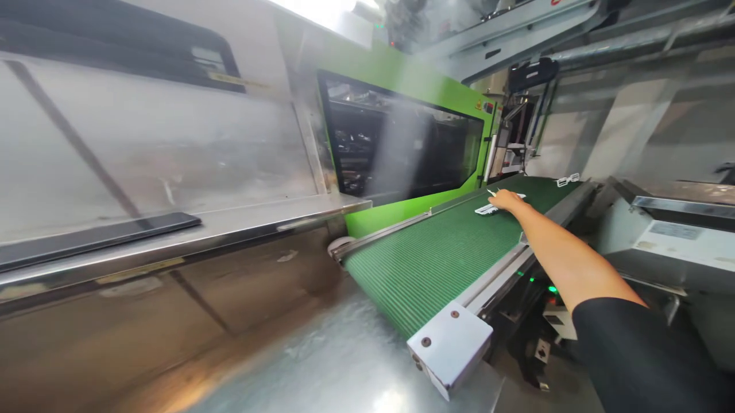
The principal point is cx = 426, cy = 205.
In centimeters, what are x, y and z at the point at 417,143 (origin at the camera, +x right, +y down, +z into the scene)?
(-5.2, -45.9, 101.0)

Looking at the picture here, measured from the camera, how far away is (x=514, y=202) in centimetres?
47.1

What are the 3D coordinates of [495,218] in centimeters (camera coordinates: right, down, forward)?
(22.8, 5.5, 61.0)

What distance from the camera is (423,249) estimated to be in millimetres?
465

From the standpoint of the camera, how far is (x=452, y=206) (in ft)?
2.26

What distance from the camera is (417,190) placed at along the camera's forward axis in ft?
3.81

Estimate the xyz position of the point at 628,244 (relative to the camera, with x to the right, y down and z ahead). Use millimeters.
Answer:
(565, 143, 513)

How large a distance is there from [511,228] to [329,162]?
0.57m

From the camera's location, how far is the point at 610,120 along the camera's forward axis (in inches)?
84.54

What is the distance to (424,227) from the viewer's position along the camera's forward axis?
56.6 cm

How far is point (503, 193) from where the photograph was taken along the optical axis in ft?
1.75

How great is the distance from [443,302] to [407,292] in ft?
0.23

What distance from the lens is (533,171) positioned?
2.96 meters

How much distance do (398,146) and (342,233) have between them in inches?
28.79

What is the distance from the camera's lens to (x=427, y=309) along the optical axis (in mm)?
305

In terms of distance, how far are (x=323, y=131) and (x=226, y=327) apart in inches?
26.25
